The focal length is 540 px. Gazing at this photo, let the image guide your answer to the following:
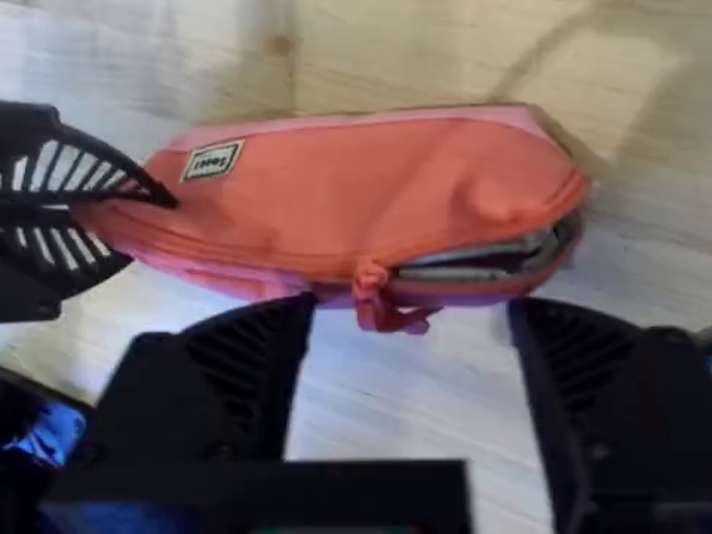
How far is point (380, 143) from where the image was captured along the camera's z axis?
22.8 centimetres

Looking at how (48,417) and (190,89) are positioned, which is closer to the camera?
(190,89)

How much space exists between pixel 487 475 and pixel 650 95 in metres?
0.226

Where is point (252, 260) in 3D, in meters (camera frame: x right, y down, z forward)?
(-0.042, -0.003, 0.230)

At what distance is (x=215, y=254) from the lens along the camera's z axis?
0.233m

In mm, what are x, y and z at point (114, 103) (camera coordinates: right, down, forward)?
(-145, -100, 342)

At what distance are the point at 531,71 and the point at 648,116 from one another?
54 mm

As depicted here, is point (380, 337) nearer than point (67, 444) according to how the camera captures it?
Yes

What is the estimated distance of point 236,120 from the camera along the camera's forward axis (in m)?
0.310

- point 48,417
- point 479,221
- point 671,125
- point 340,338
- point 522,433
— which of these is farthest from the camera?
point 48,417

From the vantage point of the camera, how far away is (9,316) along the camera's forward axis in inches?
9.30

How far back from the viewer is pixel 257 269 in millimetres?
230

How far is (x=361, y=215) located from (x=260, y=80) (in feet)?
0.401

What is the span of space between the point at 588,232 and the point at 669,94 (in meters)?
0.069

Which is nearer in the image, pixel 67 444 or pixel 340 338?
pixel 340 338

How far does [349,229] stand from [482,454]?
0.580 ft

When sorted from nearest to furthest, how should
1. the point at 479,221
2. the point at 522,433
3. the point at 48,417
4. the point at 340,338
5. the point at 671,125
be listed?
the point at 479,221
the point at 671,125
the point at 522,433
the point at 340,338
the point at 48,417

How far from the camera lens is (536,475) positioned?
1.002 feet

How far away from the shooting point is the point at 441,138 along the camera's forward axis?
222 millimetres

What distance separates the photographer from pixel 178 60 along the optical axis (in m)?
0.313

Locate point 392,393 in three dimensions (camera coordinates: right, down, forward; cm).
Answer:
(2.2, 7.7, 32.8)

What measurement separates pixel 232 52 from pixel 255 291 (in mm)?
143

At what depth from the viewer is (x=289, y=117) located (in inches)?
11.63
